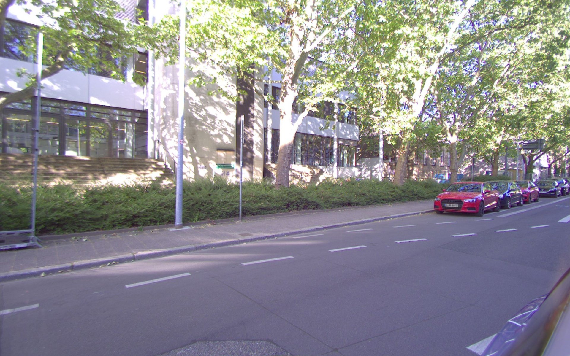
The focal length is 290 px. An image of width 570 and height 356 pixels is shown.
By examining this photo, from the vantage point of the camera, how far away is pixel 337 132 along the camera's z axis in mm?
26273

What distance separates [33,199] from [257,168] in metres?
13.4

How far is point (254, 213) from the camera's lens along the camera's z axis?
991cm

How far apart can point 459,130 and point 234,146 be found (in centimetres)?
2103

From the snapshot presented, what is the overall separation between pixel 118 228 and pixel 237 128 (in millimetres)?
12142

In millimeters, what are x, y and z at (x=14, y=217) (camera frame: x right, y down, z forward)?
(-5560, 848, 6138)

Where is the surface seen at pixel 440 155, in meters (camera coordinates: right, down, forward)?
(29.77, -3.38, 55.22)

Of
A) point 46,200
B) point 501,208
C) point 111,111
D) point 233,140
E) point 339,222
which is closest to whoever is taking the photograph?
point 46,200

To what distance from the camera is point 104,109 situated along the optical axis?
22302 mm

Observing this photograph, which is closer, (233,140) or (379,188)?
(379,188)

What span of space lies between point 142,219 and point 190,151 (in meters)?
9.44

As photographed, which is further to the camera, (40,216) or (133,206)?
(133,206)

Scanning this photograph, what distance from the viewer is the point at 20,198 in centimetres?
672

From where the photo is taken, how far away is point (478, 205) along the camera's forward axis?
11813 millimetres

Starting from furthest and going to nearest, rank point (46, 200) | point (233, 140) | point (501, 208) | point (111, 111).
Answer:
point (111, 111) > point (233, 140) > point (501, 208) > point (46, 200)

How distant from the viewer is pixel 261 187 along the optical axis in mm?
11133

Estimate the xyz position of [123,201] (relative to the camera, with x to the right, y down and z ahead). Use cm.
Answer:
(-424, 69, 790)

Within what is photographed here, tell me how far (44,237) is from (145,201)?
7.70ft

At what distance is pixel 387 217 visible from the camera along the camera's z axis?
444 inches

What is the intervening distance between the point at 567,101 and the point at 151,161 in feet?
127

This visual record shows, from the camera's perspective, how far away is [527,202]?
18128mm

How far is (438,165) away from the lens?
54.6 meters

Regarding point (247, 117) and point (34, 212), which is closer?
point (34, 212)
